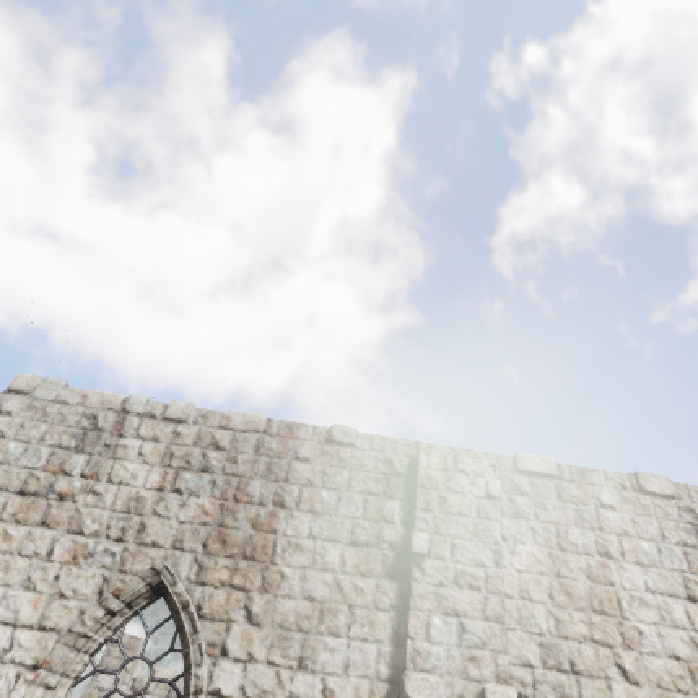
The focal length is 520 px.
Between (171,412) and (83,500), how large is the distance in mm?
1852

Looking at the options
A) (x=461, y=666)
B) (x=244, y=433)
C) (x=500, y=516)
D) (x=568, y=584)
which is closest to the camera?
(x=461, y=666)

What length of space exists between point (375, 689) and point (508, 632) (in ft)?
6.35

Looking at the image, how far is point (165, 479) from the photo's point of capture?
26.7 feet

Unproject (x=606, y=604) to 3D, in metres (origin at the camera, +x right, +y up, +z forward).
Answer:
(3.66, -3.68, 7.11)

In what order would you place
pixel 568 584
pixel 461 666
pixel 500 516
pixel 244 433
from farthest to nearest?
pixel 244 433 → pixel 500 516 → pixel 568 584 → pixel 461 666

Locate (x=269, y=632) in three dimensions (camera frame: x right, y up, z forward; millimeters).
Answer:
(-1038, -3751, 6703)

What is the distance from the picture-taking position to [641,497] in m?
8.31

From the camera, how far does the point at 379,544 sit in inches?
296

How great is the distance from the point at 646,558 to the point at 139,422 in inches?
329

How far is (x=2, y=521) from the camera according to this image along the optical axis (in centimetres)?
756

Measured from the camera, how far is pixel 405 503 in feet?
26.3

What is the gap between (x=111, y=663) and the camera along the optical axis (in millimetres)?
19072

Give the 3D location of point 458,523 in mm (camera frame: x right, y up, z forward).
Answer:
(1627, -2635, 7567)

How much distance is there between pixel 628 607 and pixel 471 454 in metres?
3.13

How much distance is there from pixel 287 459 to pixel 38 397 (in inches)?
175

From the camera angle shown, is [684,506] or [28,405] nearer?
[684,506]

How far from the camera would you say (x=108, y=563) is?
726 centimetres

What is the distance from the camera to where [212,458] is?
8.41 metres

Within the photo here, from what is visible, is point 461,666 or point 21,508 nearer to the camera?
point 461,666

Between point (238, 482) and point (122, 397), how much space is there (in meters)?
2.71

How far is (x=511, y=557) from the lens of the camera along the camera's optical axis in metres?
7.49
